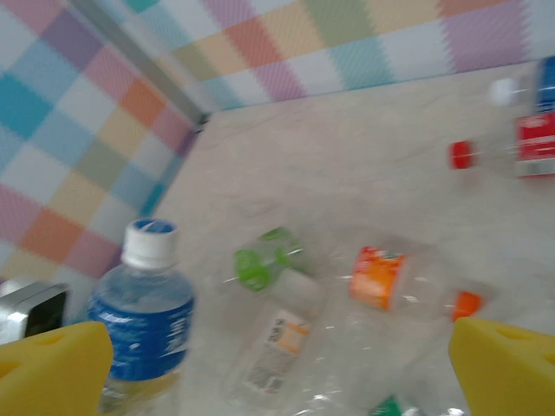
Give me the range from the camera to the held blue bottle near <144, 321>.
Options: 8.5 centimetres | 30.0 centimetres | 19.7 centimetres | 13.0 centimetres
19.7 centimetres

Give me the range from the camera to the green-labelled bottle near <264, 256>.
Options: 26.8 centimetres | 41.5 centimetres
41.5 centimetres

Give me the range from the camera to the point at <244, 200>.
Options: 101.6 centimetres | 33.7 centimetres | 58.5 centimetres
58.5 centimetres

Give me the range from the camera to the point at <182, 250>.
Options: 30.2 centimetres | 122.3 centimetres | 246.2 centimetres | 60.8 centimetres
60.8 centimetres

Give me the range from the camera to the point at <374, 246>.
Options: 22.9 centimetres | 72.3 centimetres | 128.3 centimetres | 40.7 centimetres
40.7 centimetres

Give me the range from the camera to the point at <475, 250>.
Options: 34.2 centimetres | 68.4 centimetres | 17.1 centimetres | 8.6 centimetres
34.2 centimetres

Need to know the nearer one: the point at <68, 236> or the point at <210, 20>.
Options: the point at <210, 20> | the point at <68, 236>
the point at <210, 20>

